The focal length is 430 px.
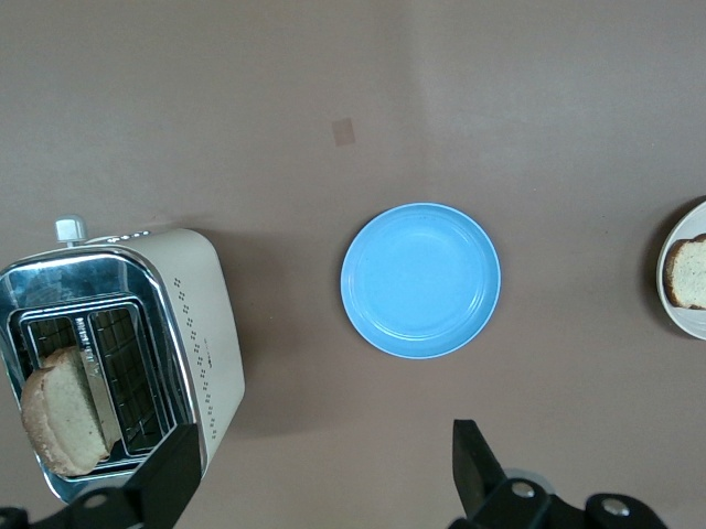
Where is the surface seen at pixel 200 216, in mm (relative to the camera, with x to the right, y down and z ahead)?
(-194, -65, 529)

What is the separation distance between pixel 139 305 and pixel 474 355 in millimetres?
412

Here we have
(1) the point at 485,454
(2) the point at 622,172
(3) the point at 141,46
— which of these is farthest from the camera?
(2) the point at 622,172

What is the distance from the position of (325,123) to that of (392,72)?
0.099 meters

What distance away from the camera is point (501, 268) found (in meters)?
0.552

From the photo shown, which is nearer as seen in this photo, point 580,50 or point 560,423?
point 580,50

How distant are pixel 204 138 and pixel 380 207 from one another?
0.228m

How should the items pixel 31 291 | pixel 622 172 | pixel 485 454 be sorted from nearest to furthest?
pixel 485 454 → pixel 31 291 → pixel 622 172

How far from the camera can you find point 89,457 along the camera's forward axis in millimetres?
363

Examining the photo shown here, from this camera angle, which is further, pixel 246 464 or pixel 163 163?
pixel 246 464

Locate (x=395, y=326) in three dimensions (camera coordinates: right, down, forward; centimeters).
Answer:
(5.1, 7.5, 55.5)

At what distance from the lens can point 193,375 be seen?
392mm

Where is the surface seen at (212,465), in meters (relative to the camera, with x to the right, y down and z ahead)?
(-0.202, 0.275, 0.595)

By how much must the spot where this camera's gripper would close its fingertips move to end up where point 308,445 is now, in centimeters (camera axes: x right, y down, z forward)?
(-5.7, 18.4, 42.9)

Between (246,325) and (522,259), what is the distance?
0.368m

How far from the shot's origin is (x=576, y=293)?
1.839 ft

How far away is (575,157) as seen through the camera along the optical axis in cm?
52.7

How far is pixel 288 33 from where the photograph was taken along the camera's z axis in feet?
1.617

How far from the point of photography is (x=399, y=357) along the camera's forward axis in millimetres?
570

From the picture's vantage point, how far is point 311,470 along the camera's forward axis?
600 mm

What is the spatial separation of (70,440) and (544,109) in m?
0.595

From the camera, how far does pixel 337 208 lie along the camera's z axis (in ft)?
1.745

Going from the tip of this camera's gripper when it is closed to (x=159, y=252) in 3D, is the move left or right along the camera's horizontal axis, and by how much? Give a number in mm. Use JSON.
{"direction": "left", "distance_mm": 171}

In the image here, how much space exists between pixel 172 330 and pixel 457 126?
0.390 meters

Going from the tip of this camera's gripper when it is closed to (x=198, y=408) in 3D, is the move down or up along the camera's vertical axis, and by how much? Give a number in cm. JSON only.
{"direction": "down", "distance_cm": 6.6}

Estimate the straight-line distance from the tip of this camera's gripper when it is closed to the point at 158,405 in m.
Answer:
0.282

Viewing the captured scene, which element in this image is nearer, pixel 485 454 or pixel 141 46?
pixel 485 454
